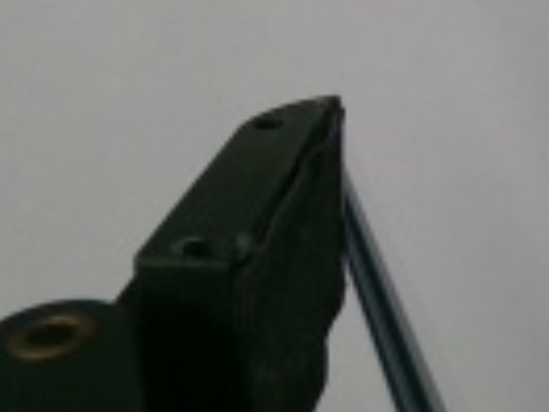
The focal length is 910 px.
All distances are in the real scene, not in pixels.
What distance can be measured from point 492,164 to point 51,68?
13.1 centimetres

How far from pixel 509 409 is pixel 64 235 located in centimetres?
12.4

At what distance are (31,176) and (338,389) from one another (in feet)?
0.35

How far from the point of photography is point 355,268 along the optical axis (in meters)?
0.22

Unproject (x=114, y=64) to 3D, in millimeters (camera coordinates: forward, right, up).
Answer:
(264, -43, 40)

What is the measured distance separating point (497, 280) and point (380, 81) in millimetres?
60

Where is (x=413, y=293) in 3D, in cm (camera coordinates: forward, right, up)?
(21.1, 3.2, -2.0)

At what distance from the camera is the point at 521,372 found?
197 millimetres

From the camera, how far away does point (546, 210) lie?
8.01 inches

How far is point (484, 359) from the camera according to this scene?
0.20m

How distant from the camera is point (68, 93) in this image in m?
0.27

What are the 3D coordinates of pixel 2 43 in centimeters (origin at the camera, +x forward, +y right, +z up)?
(28.2, -7.6, 4.8)

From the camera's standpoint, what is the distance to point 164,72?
0.26 m

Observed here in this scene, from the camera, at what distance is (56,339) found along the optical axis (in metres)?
0.07

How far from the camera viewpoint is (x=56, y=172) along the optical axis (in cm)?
26.1

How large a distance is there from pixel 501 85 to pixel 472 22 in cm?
2.0

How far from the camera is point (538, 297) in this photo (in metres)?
0.20
